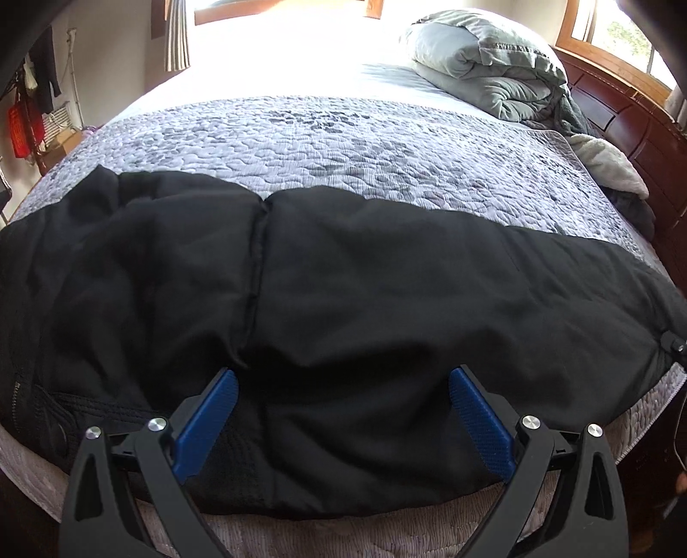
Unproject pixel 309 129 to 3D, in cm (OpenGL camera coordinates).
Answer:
(-5.0, 24.3, -33.7)

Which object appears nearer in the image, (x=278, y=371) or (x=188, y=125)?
(x=278, y=371)

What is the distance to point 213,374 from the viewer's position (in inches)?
4.18

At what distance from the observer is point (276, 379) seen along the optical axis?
0.108 metres

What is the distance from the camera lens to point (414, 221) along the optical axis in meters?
0.160

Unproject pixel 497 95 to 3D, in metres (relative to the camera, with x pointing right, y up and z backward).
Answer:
(0.519, 0.662, -0.584)

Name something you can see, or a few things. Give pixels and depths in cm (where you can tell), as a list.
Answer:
- grey quilted cover (343, 146): 30.0 cm
- rolled grey duvet (485, 64)
- cluttered rack (30, 116)

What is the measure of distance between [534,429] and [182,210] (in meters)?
0.189

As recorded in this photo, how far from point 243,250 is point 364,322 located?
0.072m

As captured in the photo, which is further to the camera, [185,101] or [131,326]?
[185,101]

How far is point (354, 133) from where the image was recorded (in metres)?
0.338

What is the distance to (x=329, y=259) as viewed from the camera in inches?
5.32

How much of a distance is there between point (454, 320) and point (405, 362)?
34mm

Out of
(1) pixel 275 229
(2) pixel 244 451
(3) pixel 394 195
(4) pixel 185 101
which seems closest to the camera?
(2) pixel 244 451

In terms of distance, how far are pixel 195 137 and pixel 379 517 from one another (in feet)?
1.545

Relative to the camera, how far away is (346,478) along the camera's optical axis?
9.3 cm

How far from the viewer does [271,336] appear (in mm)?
110

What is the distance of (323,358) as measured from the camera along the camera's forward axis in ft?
0.356
